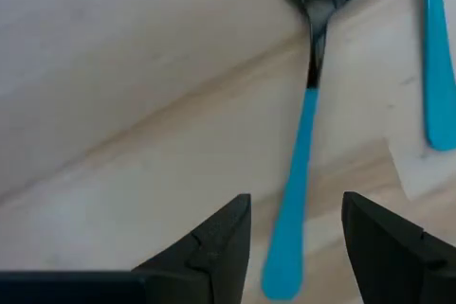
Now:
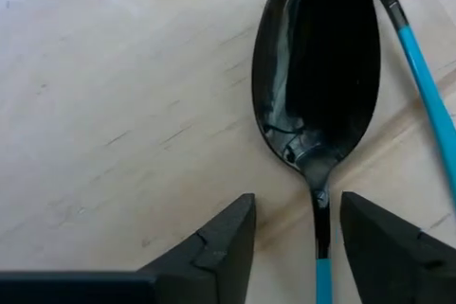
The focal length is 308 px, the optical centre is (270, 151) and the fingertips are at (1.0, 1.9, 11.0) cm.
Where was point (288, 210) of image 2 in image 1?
[288, 46]
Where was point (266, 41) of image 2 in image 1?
out of view
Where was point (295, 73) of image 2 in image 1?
out of view
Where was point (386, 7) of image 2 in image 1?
out of view
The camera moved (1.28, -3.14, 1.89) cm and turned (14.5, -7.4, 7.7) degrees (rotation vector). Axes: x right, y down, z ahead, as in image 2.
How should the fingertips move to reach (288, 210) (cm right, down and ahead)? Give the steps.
Same point in image 1: (288, 46)
Lens distortion: small
Without the rotation = (288, 46) rotated by (-14.5, 7.4, -7.7) degrees = (318, 123)
Disparity in y = 123 - 210 = -87 px
Pixels from centre = 123 - 151 = -28 px
Depth = (focal length * move down - pixels from centre * move ahead) / disparity = (308 * (-3.14) - (-28) * 1.89) / (-87) = (-967.12 - (-52.92)) / (-87) = -914.2 / (-87) = 10.5 cm
Right of the camera = (x - centre x) * depth / focal length = (288 - 270) * 10.5 / 308 = 0.6 cm
Down from the camera = (y - centre y) * depth / focal length = (210 - 151) * 10.5 / 308 = 2.0 cm
From the fingertips = (right, down, depth) - fingertips = (0.6, 2.0, 10.5) - (1.0, 1.9, 11.0) = (-0.4, 0.1, -0.5) cm
Would the fingertips close on that exact spot? yes
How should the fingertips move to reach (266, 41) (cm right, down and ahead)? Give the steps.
Same point in image 1: out of view, so can't triangulate
Depth ≈ 9.0 cm
Right of the camera = (x - centre x) * depth / focal length = (266 - 270) * 9.0 / 308 = -0.1 cm
Down from the camera = (y - centre y) * depth / focal length = (41 - 151) * 9.0 / 308 = -3.2 cm
From the fingertips = (right, down, depth) - fingertips = (-0.1, -3.2, 9.0) - (1.0, 1.9, 11.0) = (-1.1, -5.1, -2.0) cm
Would the fingertips close on that exact spot? no
